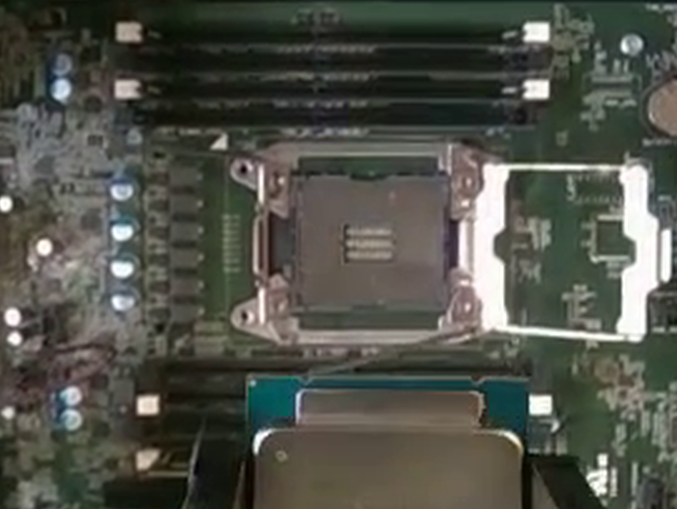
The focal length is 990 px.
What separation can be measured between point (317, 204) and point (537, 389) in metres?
0.109

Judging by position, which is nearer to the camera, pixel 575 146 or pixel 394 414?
pixel 394 414

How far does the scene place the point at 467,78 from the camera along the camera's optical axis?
0.369 m

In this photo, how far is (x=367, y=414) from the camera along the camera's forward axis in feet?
0.528

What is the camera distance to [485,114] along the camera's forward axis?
0.370 metres

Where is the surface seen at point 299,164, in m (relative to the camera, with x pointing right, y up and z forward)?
(-0.015, 0.034, 0.373)

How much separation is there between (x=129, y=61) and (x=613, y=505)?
249 millimetres

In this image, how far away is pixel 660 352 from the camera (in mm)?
386

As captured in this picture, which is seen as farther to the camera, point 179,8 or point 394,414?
point 179,8

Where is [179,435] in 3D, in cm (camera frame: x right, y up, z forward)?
(-6.0, -6.7, 37.4)

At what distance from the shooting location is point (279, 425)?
161 mm

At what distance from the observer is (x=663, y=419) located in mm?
389

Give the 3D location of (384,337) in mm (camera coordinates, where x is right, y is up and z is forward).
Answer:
(17, -31, 380)

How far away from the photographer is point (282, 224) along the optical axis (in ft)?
1.229

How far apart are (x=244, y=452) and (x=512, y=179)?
23.6 cm

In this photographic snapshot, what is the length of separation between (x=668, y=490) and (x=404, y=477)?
26.5 cm

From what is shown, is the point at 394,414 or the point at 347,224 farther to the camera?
the point at 347,224

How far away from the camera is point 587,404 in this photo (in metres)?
0.387

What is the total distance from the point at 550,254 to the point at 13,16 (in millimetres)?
222

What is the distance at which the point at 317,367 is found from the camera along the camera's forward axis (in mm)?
379

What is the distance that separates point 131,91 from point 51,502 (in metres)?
0.162
